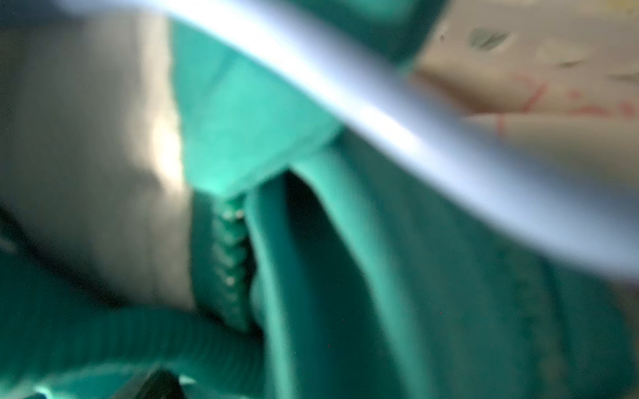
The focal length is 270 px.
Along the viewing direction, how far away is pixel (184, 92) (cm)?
5.0 cm.

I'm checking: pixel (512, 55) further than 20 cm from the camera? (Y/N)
N.

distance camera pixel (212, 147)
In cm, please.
5.3 cm.

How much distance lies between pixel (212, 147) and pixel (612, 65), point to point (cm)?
12.1 cm.

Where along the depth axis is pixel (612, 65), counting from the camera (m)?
0.093 m.

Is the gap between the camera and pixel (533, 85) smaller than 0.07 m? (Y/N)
N.

